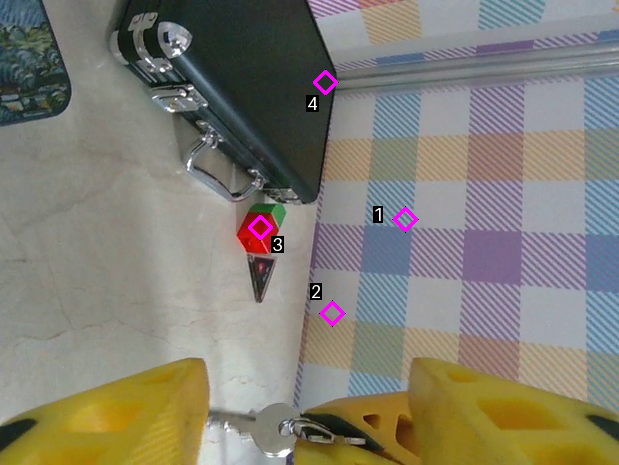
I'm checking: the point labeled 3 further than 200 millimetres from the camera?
yes

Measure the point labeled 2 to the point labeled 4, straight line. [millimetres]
405 millimetres

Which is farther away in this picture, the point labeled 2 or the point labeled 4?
the point labeled 2

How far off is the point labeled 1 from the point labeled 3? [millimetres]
349 millimetres

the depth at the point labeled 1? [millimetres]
696 millimetres

